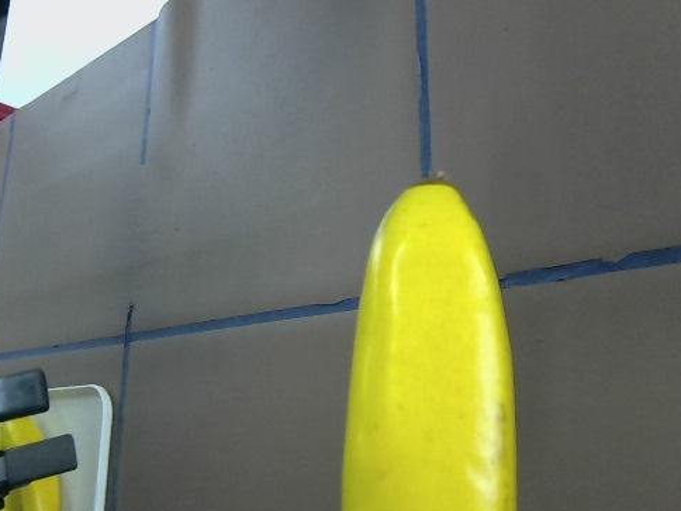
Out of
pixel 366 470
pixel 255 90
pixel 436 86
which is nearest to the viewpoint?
pixel 366 470

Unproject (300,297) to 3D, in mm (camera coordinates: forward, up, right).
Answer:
(559, -36, -34)

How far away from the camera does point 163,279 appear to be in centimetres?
70.3

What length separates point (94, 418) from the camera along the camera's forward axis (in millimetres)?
733

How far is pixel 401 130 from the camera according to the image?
522 millimetres

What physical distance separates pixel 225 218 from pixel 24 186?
50.7cm

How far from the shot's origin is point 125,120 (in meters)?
0.829

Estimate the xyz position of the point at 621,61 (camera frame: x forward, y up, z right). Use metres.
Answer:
(0.410, 0.124, 0.179)

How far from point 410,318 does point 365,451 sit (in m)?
0.028

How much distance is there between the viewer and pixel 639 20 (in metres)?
0.407

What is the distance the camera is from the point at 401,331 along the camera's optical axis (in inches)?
5.19

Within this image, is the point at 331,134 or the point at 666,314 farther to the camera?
the point at 331,134

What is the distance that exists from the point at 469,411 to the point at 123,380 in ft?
2.157

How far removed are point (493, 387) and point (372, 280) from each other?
36mm

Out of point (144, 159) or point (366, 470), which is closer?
point (366, 470)

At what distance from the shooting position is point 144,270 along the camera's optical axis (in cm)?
73.2

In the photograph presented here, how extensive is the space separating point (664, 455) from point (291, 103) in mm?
433

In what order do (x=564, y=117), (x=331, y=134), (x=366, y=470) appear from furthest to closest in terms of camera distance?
1. (x=331, y=134)
2. (x=564, y=117)
3. (x=366, y=470)

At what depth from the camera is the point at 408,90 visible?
0.525m

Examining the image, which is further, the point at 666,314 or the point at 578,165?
the point at 578,165

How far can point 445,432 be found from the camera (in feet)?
0.394

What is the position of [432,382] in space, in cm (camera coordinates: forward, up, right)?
(12.5, -2.5, 1.8)

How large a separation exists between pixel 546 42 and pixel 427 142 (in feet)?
0.363
